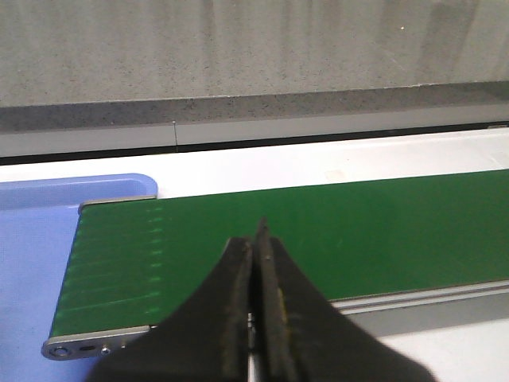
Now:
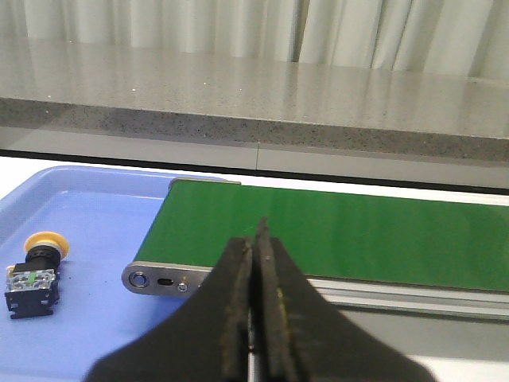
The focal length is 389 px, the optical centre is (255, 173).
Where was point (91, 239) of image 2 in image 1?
[7, 277]
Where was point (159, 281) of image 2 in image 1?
[81, 348]
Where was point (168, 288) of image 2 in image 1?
[92, 352]
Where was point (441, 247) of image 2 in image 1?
[350, 244]
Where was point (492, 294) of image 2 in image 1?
[392, 294]
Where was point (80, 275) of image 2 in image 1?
[4, 327]
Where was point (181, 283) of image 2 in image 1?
[104, 348]
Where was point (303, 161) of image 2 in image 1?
[224, 131]
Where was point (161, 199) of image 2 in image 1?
[78, 206]
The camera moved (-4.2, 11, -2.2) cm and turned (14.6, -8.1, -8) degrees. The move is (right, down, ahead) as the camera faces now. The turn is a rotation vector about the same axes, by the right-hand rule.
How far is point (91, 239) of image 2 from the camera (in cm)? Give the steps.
Same point in image 1: (7, 277)
Lens distortion: small
Corrected for the turn = (7, 277) rotated by (-14.6, 8.1, 8) degrees = (41, 345)
Shift in y = 345 − 239 = 106 px
Pixels from centre = 345 − 173 = 172 px
Depth = (focal length × move down − pixels from centre × move ahead) / shift = (389 × 11 − 172 × (-2.2)) / 106 = (4279 − (-378.4)) / 106 = 4657.4 / 106 = 43.9 cm
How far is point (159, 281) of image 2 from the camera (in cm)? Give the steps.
Same point in image 1: (81, 348)
Lens distortion: small
Corrected for the turn = (81, 348) rotated by (-14.6, 8.1, 8) degrees = (91, 443)
Shift in y = 443 − 281 = 162 px
Pixels from centre = 443 − 173 = 270 px
Depth = (focal length × move down − pixels from centre × move ahead) / shift = (389 × 11 − 270 × (-2.2)) / 162 = (4279 − (-594)) / 162 = 4873 / 162 = 30.1 cm
